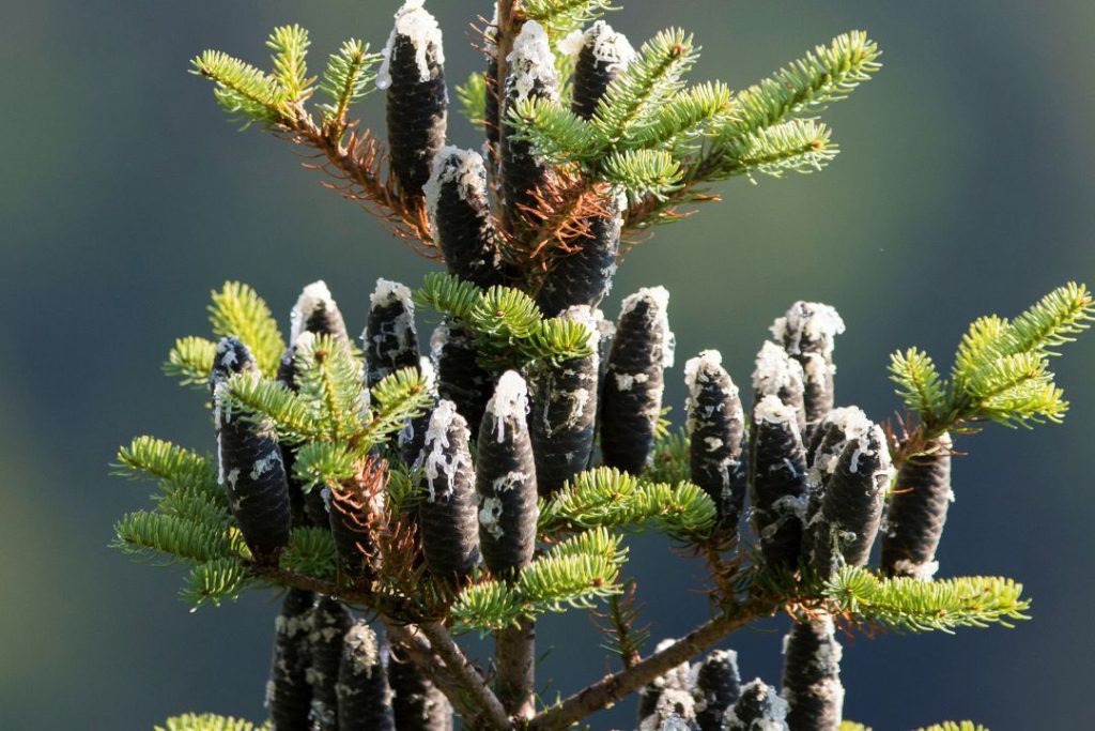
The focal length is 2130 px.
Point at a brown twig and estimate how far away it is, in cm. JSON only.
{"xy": [364, 178], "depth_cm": 86.9}
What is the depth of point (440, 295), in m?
0.792
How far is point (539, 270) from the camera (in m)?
0.821
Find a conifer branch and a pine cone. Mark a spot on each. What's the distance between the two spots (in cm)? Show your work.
Conifer branch: at (327, 136), depth ≈ 86.0 cm
Pine cone: at (249, 460), depth ≈ 77.6 cm
Offset across the image ≈ 12.9 cm
Depth offset = 86.0 - 77.6 = 8.4 cm
Total distance = √(offset across the image² + depth offset²) = √(12.9² + 8.4²) = 15.4 cm
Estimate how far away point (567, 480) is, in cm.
81.9
